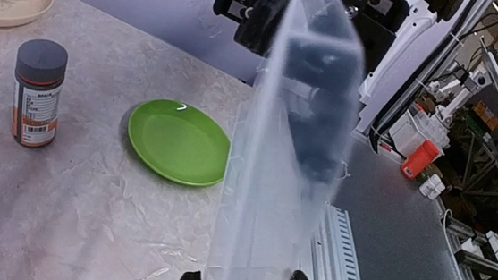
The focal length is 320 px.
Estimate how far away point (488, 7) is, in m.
0.554
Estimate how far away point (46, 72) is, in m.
0.243
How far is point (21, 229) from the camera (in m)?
0.229
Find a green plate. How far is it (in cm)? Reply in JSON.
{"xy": [175, 138], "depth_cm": 42.2}
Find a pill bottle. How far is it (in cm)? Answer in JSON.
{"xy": [42, 59], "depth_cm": 24.4}
